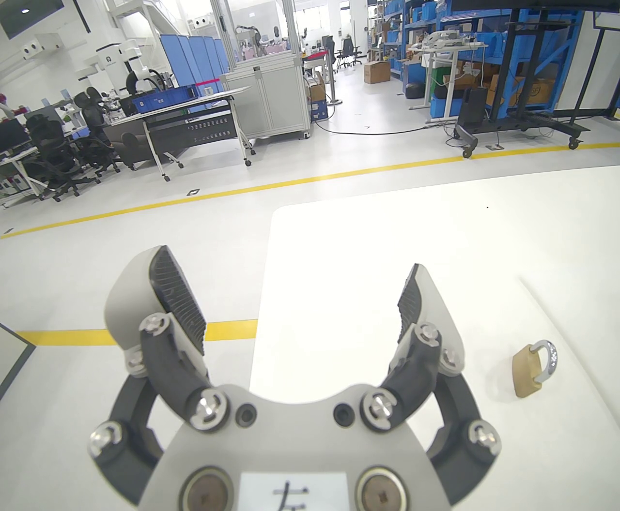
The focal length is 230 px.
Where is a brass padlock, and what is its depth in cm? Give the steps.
Location: (528, 377)
Opposite edges: (526, 345), (541, 386)
Size in the image = √((541 − 526)² + (386 − 345)²) = 44 px
Actual size ≈ 3.8 cm
Depth = focal length × actual size / size in the image = 230 × 3.8 / 44 = 19.9 cm
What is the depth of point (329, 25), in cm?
509.3
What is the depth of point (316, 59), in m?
3.839
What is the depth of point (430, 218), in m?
0.417
